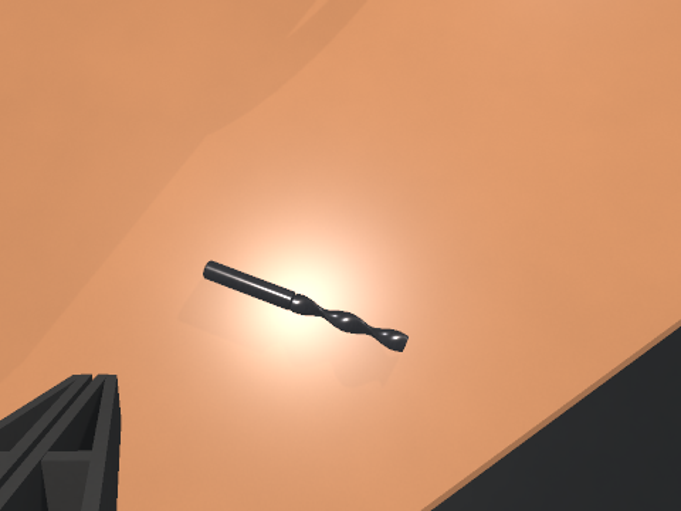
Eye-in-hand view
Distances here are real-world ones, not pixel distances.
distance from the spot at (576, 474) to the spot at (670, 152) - 95.1 cm
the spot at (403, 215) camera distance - 17.0 cm
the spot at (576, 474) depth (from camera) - 97.1 cm
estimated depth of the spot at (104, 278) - 16.0 cm
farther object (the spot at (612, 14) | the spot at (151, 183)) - the spot at (612, 14)
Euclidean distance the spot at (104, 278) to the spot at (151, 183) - 3.5 cm
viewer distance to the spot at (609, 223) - 17.3 cm
